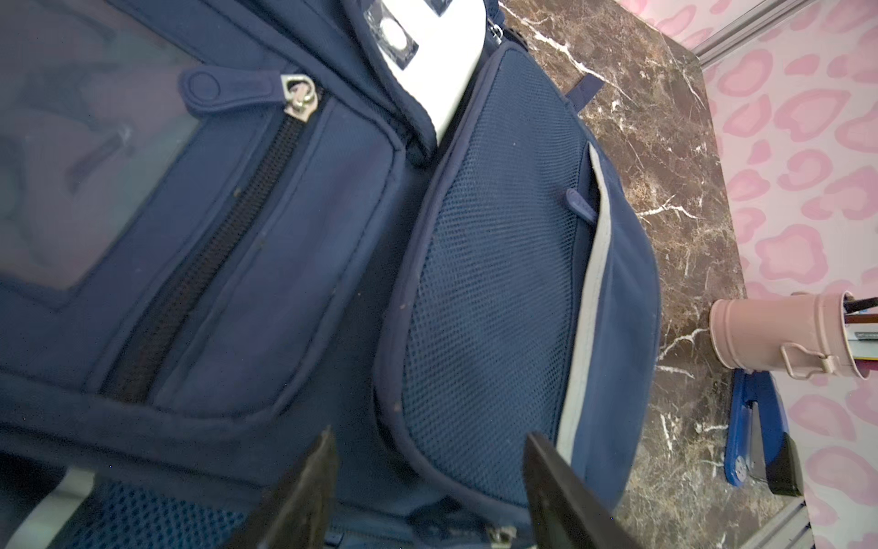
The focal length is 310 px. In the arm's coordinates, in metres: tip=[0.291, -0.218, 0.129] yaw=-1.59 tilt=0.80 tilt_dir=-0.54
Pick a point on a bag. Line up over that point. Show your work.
Bag: at (221, 231)
Going straight down, the gripper lands at: (406, 439)
Gap right in the image: about -0.061 m
Gap up in the image: about 0.063 m
Image right, in the arm's axes = (cos(yaw), sin(yaw)) = (cos(-1.59), sin(-1.59)) = (-0.019, -1.000)
Image up, in the arm's axes = (-sin(yaw), cos(yaw)) = (1.000, -0.019)
Move = gap right * image right + gap up * image up = -0.061 * (-0.019, -1.000) + 0.063 * (1.000, -0.019) = (0.064, 0.060) m
Target = tip + move = (0.291, -0.218) + (0.064, 0.060) = (0.355, -0.158) m
Distance to move = sqrt(0.064^2 + 0.060^2) = 0.088 m
Lined up already (within 0.02 m)? 0.088 >= 0.02, so no
